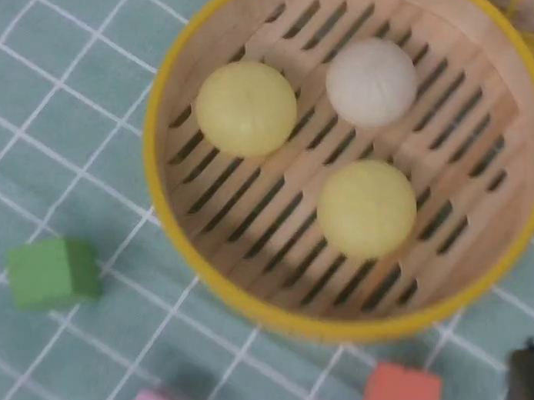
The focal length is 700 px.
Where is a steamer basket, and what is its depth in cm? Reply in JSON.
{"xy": [468, 145], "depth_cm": 43.5}
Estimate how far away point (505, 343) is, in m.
0.404
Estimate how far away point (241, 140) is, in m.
0.393
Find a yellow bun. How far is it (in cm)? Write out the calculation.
Pixel: (246, 98)
Edges: (201, 89), (291, 129)
Apparent size = √((291 - 201)² + (129 - 89)²) = 98 px
Actual size ≈ 5.6 cm
Distance from the camera = focal length × actual size / apparent size = 700 × 5.6 / 98 = 40.0 cm
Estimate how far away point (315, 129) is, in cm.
41.2
